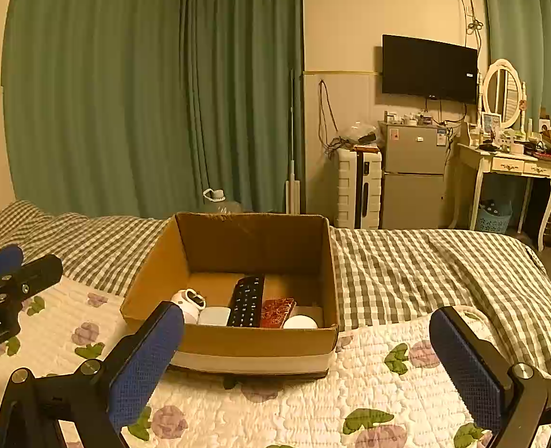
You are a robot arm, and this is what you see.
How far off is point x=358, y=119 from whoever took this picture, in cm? The depth is 193.0 cm.
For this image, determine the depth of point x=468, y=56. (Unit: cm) Maybe 150.2 cm.
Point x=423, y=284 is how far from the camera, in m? Looks like 0.390 m.
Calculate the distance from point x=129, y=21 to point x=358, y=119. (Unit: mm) 1658 mm
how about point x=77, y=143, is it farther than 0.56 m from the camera Yes.
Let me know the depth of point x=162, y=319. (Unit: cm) Depth: 9.0 cm.
